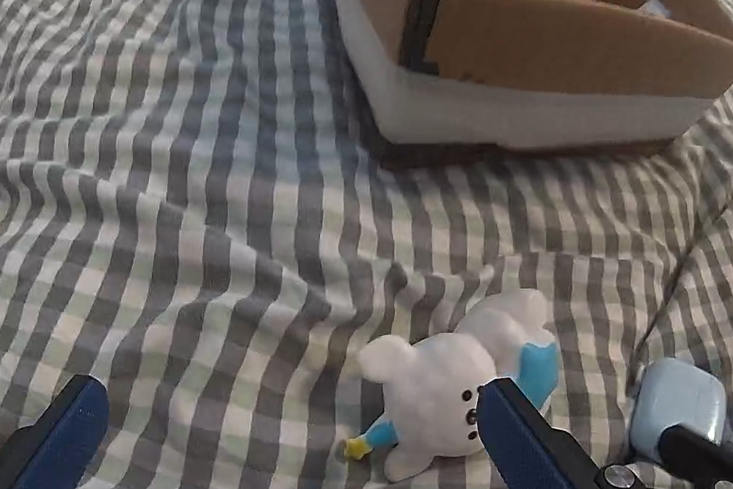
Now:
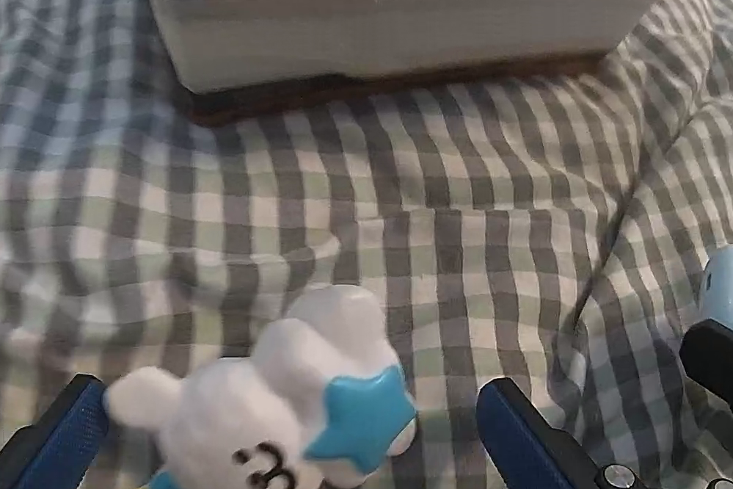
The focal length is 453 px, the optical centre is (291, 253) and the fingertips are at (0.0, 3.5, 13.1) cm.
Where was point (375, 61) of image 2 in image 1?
[522, 138]
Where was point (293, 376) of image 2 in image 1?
[502, 340]
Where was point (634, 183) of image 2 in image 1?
[690, 245]
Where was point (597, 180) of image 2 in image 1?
[663, 241]
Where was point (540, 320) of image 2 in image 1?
[623, 339]
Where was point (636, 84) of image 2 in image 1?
[695, 164]
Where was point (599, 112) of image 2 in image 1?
[666, 187]
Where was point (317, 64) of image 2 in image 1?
[485, 136]
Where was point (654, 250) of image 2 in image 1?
[704, 295]
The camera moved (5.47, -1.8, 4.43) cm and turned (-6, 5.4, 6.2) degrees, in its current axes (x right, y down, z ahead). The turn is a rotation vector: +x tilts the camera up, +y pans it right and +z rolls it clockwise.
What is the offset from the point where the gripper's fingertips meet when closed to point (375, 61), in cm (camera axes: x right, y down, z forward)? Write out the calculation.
In image 1: (522, 138)
Lens distortion: too large to triangulate
Depth by eye ≈ 14.8 cm
Right of the camera ≈ 3.0 cm
Down from the camera ≈ -6.8 cm
From the fingertips = (right, down, depth) − fingertips = (3.0, -6.8, 14.8) − (0.0, 3.5, 13.1) = (3.0, -10.3, 1.7) cm
Between the fingers? no
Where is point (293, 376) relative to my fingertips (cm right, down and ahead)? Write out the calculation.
In image 1: (502, 340)
Lens distortion: too large to triangulate
Depth by eye ≈ 9.4 cm
Right of the camera = (x − centre x) × depth ÷ focal length = (293 − 291) × 9.4 ÷ 453 = 0.0 cm
Down from the camera = (y − centre y) × depth ÷ focal length = (376 − 253) × 9.4 ÷ 453 = 2.6 cm
From the fingertips = (right, down, depth) − fingertips = (0.0, 2.6, 9.4) − (0.0, 3.5, 13.1) = (0.0, -0.9, -3.7) cm
Between the fingers? maybe
